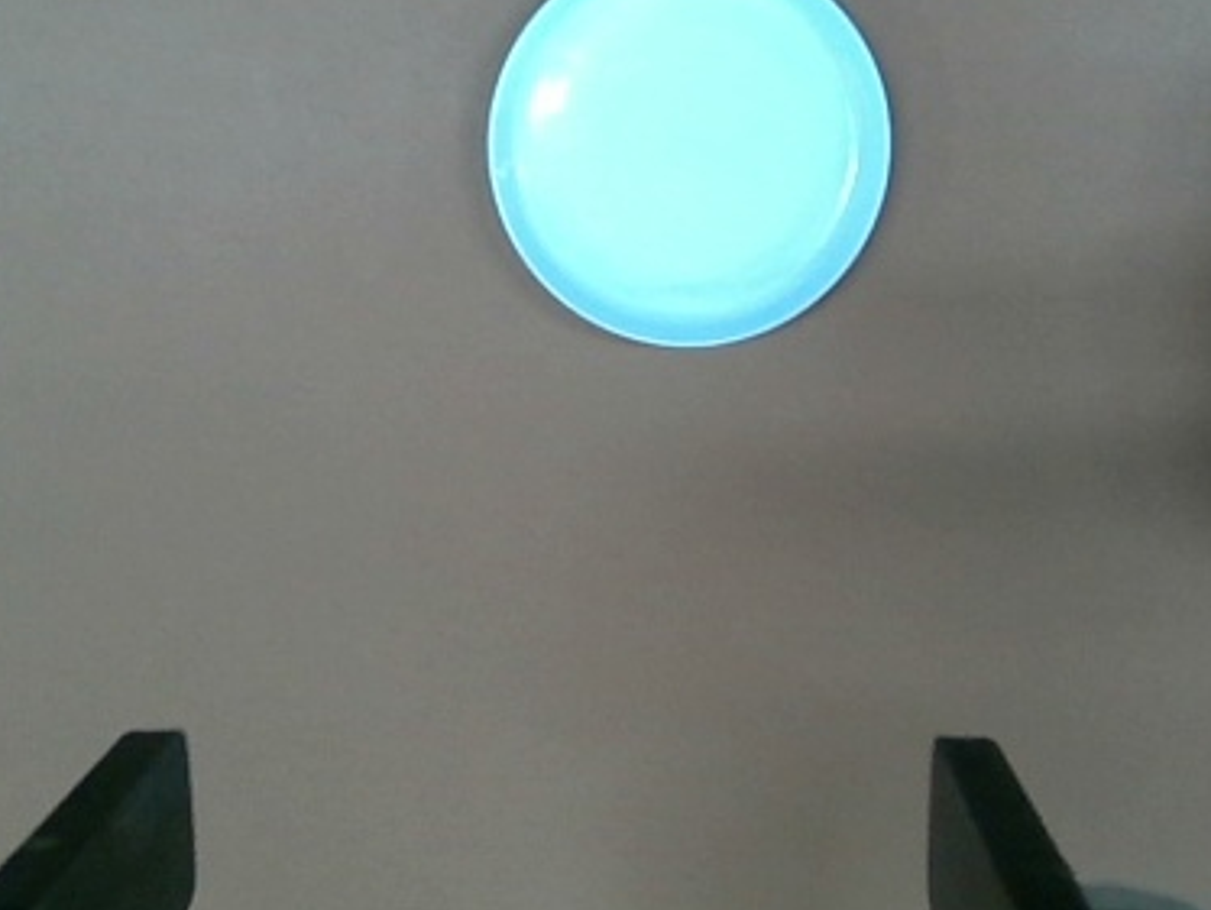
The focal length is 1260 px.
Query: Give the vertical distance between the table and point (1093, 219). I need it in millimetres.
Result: 0
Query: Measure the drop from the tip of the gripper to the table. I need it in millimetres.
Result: 451
